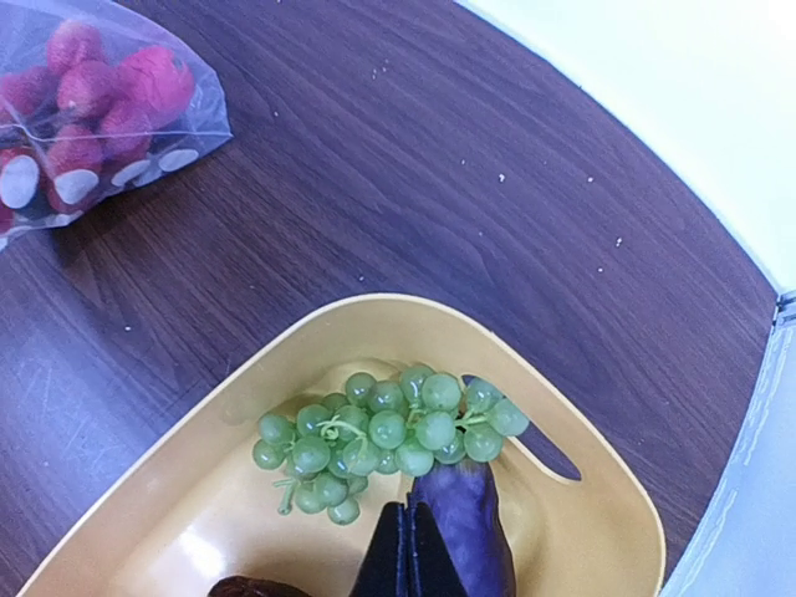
If a cloth were dragged sideways across the view toward the right, which would be the final one it met, the dark purple eggplant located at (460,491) or the red toy fruit located at (156,80)?
=> the dark purple eggplant
Cropping away the half of the image without the red toy fruit located at (156,80), which half would be kept, right or left?
=> left
